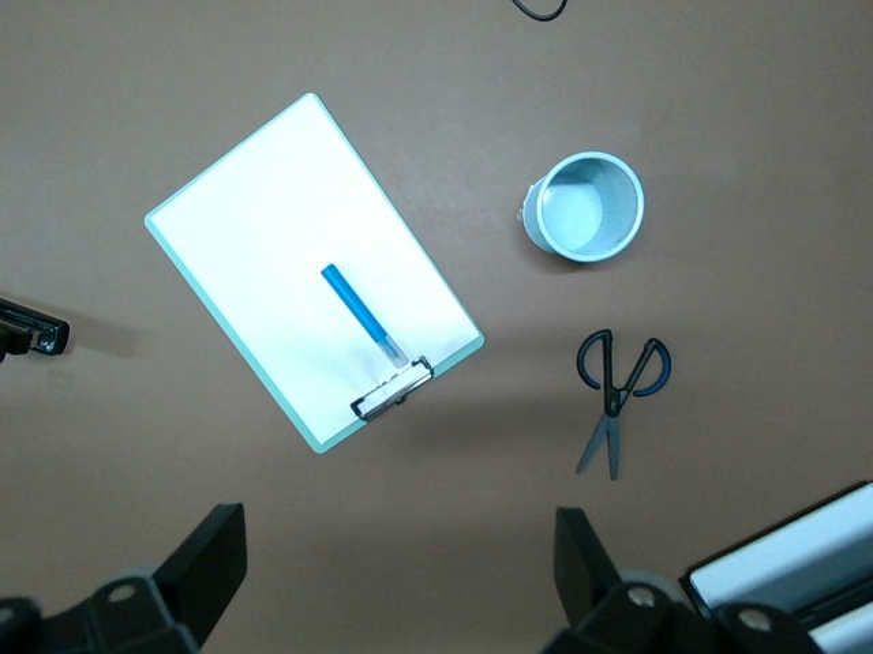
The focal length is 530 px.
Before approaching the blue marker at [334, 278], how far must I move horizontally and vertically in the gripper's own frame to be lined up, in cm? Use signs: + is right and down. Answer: -9.1, -6.7
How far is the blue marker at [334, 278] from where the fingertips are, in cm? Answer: 39.5
